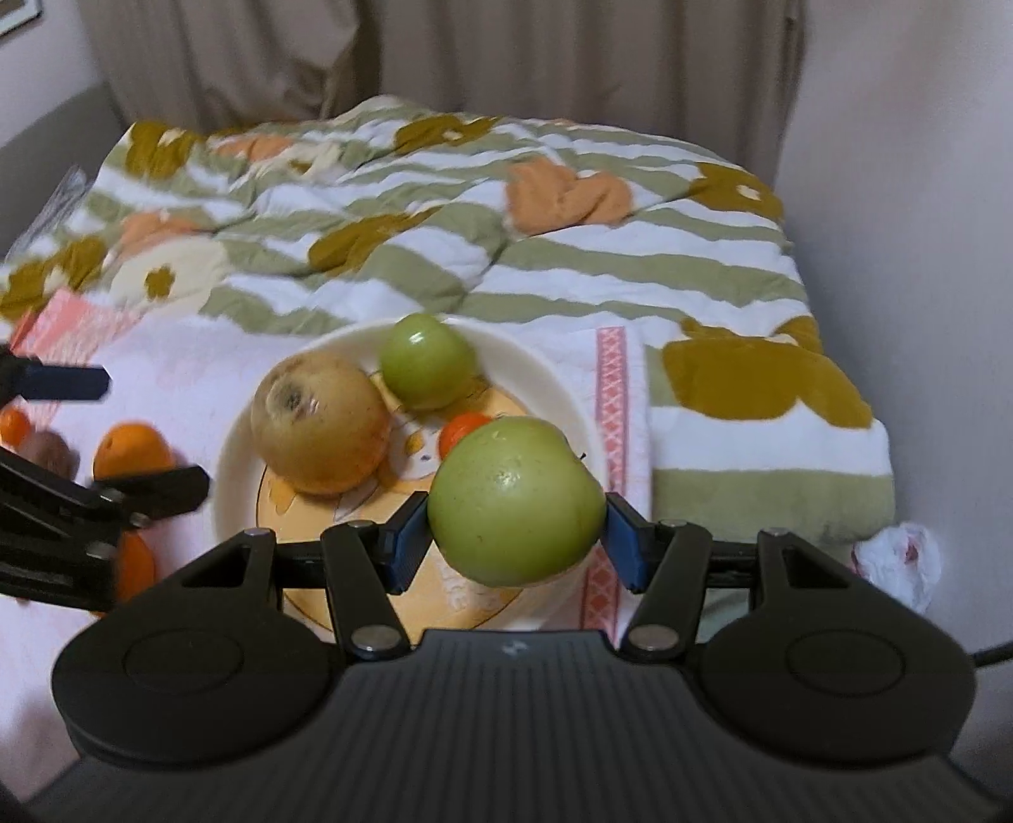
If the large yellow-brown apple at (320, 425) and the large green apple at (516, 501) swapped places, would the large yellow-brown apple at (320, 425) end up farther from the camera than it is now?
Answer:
no
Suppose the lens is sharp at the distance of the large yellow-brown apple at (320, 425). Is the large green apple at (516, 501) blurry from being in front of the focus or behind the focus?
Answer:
in front of the focus
